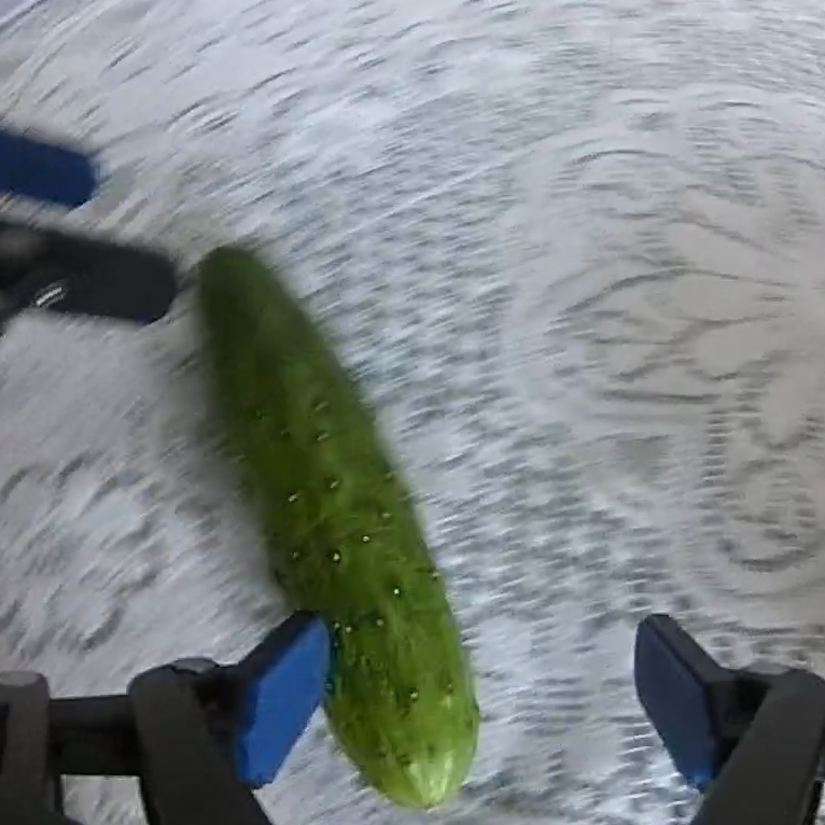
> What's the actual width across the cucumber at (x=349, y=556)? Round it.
around 3 cm
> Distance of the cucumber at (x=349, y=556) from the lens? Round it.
around 16 cm
